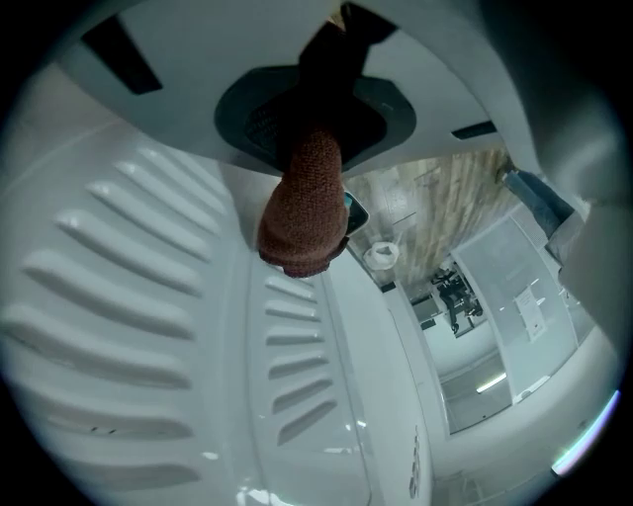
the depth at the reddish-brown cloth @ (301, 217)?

Close to 72 mm.

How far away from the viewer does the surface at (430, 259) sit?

I'd estimate 1680 mm.

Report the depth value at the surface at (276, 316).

About 70 mm.

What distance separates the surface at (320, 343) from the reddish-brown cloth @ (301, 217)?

Roughly 80 mm in a straight line.

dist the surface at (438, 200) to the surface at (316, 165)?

About 1257 mm.

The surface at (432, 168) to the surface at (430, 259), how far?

Somewhere around 1470 mm.

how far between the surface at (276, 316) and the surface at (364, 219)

Somewhere around 636 mm.

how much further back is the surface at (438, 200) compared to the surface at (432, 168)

Looks like 203 mm.

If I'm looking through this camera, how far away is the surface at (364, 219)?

The depth is 632 mm.

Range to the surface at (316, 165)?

Its depth is about 68 mm.

